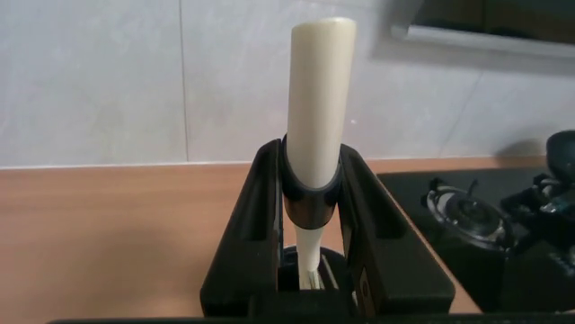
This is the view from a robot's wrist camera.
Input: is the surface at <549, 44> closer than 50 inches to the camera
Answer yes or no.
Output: yes
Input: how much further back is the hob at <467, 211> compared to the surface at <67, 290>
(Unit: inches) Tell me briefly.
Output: Estimated 12.8 inches.
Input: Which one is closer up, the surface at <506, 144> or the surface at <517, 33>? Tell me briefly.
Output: That's the surface at <517, 33>.
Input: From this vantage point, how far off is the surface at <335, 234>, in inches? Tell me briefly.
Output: Approximately 21.6 inches.
